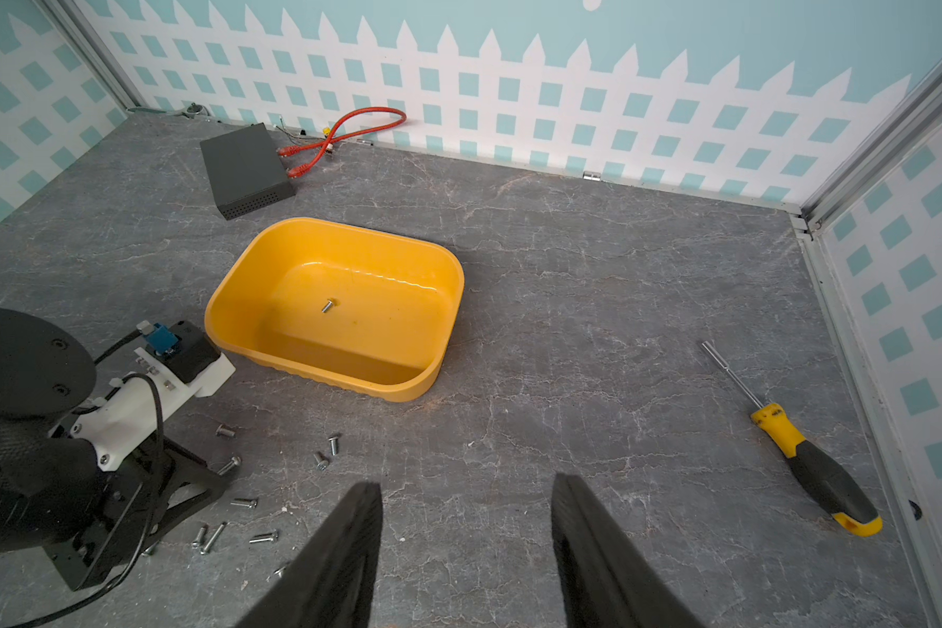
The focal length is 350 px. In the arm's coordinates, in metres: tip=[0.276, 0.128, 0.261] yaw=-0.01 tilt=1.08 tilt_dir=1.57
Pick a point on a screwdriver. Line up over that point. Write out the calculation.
Screwdriver: pixel (811, 465)
Going straight down, the gripper lands at: (467, 555)
Gap right in the picture ≈ 0.306 m
Gap up in the picture ≈ 0.065 m
Picture right, in the arm's axes = (cos(yaw), sin(yaw)) = (cos(-0.01), sin(-0.01)) = (1.000, -0.010)
Picture up, in the arm's axes = (-sin(yaw), cos(yaw)) = (0.010, 1.000)
Move = gap right × picture right + gap up × picture up = 0.306 × (1.000, -0.010) + 0.065 × (0.010, 1.000) = (0.307, 0.062) m
Goal = tip + move = (0.276, 0.128) + (0.307, 0.062) = (0.583, 0.190) m
Length of the move = √(0.307² + 0.062²) = 0.313 m
Lined up already (within 0.02 m)? 0.313 ≥ 0.02, so no
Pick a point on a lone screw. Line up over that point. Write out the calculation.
Lone screw: pixel (327, 306)
Going straight down, the gripper lands at: (467, 555)
Gap right in the picture ≈ -0.170 m
Gap up in the picture ≈ 0.231 m
Picture right, in the arm's axes = (cos(yaw), sin(yaw)) = (cos(-0.01), sin(-0.01)) = (1.000, -0.010)
Picture up, in the arm's axes = (-sin(yaw), cos(yaw)) = (0.010, 1.000)
Move = gap right × picture right + gap up × picture up = -0.170 × (1.000, -0.010) + 0.231 × (0.010, 1.000) = (-0.168, 0.233) m
Goal = tip + move = (0.276, 0.128) + (-0.168, 0.233) = (0.108, 0.361) m
Length of the move = √((-0.168)² + 0.233²) = 0.287 m
Lined up already (within 0.02 m)? 0.287 ≥ 0.02, so no
